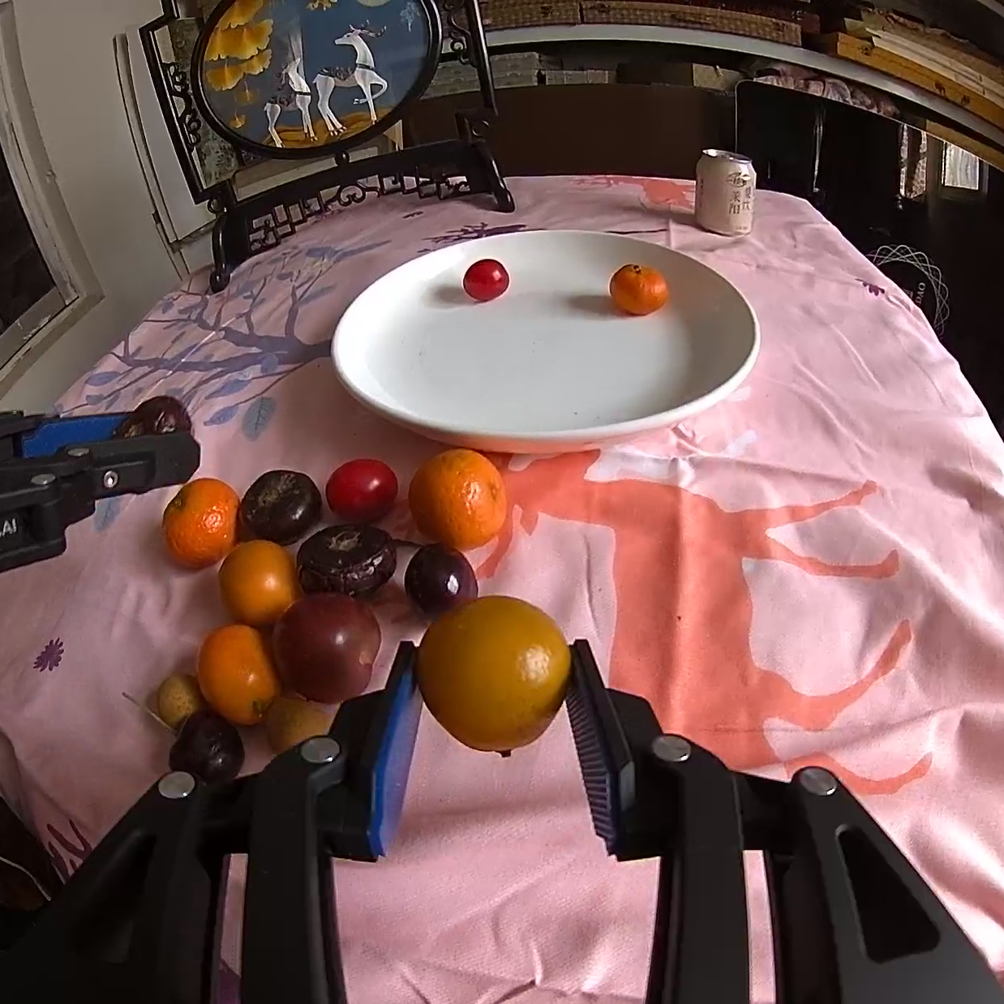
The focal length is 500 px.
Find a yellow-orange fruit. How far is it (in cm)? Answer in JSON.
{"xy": [493, 671], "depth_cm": 10.2}
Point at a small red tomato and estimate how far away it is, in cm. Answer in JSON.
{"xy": [486, 280], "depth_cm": 31.8}
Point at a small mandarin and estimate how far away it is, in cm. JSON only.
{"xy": [638, 290], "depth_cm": 28.4}
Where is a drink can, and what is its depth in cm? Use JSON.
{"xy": [726, 194], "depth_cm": 38.2}
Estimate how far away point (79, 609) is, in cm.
21.4
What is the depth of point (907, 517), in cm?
18.2
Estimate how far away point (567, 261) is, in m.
0.346
